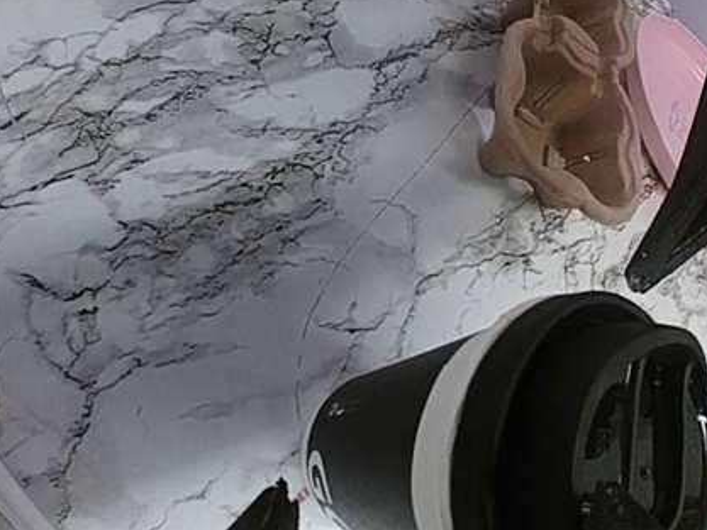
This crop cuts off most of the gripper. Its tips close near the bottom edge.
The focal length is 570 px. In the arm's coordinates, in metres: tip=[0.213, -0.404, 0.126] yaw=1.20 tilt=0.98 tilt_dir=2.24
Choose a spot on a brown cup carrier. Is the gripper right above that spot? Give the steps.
Brown cup carrier: at (565, 138)
Going straight down, the gripper lands at: (427, 512)
Gap right in the image ≈ 0.172 m
Gap up in the image ≈ 0.179 m
Image right, in the arm's axes = (cos(yaw), sin(yaw)) = (cos(1.20), sin(1.20)) = (0.362, 0.932)
Image up, in the arm's axes = (-sin(yaw), cos(yaw)) = (-0.932, 0.362)
Move = gap right × image right + gap up × image up = 0.172 × (0.362, 0.932) + 0.179 × (-0.932, 0.362) = (-0.105, 0.225) m
Target = tip + move = (0.213, -0.404) + (-0.105, 0.225) = (0.108, -0.179) m
Distance to move = √((-0.105)² + 0.225²) = 0.248 m
Lined up (within 0.02 m)? 0.248 ≥ 0.02, so no
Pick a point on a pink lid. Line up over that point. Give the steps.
Pink lid: at (667, 78)
Going straight down, the gripper lands at: (427, 512)
Gap right in the image ≈ 0.315 m
Gap up in the image ≈ 0.285 m
Image right, in the arm's axes = (cos(yaw), sin(yaw)) = (cos(1.20), sin(1.20)) = (0.362, 0.932)
Image up, in the arm's axes = (-sin(yaw), cos(yaw)) = (-0.932, 0.362)
Move = gap right × image right + gap up × image up = 0.315 × (0.362, 0.932) + 0.285 × (-0.932, 0.362) = (-0.152, 0.397) m
Target = tip + move = (0.213, -0.404) + (-0.152, 0.397) = (0.061, -0.007) m
Distance to move = √((-0.152)² + 0.397²) = 0.425 m
Lined up before the move (within 0.02 m)? 0.425 ≥ 0.02, so no
